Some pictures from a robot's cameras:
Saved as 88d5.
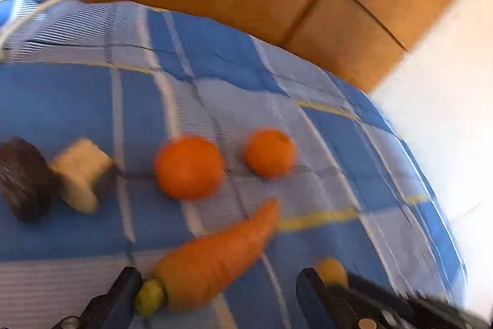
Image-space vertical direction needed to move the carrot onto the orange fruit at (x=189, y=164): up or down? Up.
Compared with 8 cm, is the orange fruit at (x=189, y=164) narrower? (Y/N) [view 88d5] Y.
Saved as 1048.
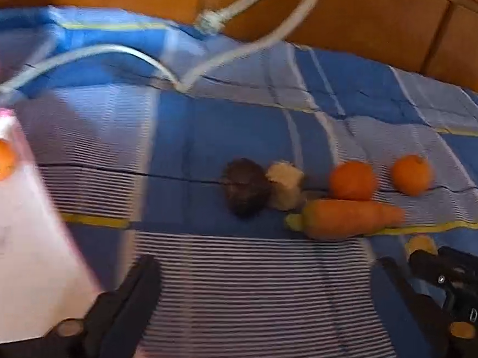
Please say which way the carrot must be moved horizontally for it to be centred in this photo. Left.
